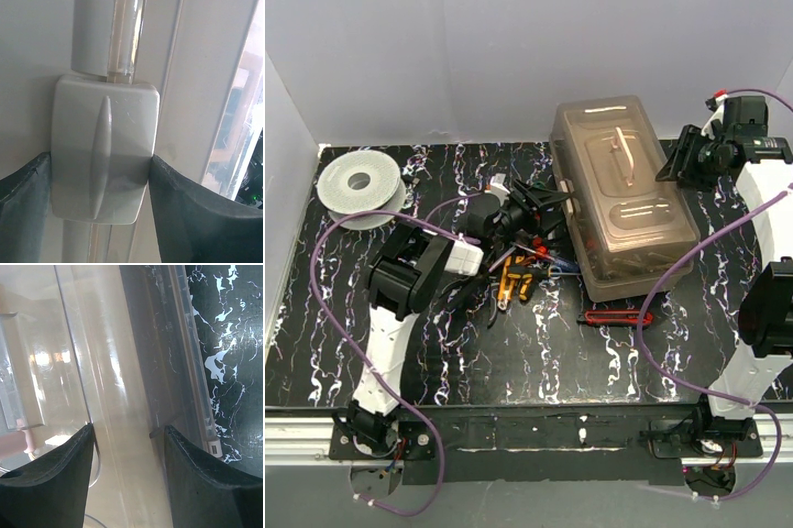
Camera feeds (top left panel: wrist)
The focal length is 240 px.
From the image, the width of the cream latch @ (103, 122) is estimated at 5.5 cm.
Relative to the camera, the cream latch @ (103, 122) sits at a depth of 12.7 cm.
